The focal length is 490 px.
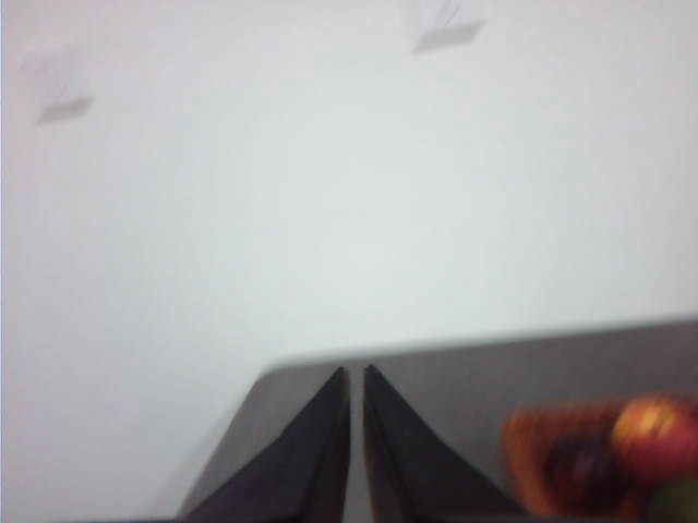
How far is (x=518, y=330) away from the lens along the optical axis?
78.1cm

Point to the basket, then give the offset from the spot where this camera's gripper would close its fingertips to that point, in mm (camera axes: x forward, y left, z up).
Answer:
(528,459), offset (328, -154, -149)

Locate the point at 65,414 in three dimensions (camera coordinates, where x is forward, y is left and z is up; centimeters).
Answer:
(83.9, 49.1, -25.7)

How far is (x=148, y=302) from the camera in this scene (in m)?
0.80

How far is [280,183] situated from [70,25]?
369 mm

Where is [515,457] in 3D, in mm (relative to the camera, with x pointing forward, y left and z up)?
(439, -139, -172)

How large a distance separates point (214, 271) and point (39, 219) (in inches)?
10.88

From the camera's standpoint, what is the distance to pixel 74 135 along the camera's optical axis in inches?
29.13

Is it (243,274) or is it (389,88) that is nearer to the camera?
(389,88)

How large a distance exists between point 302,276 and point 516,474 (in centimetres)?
45.2

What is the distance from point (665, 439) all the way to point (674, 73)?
0.53 meters

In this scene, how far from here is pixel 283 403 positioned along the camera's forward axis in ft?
2.38

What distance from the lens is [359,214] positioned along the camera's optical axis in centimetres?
75.0

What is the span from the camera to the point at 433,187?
2.409 feet

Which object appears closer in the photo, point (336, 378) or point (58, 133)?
point (336, 378)

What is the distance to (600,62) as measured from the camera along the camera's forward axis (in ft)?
2.25

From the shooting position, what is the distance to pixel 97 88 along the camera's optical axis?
72.5 centimetres
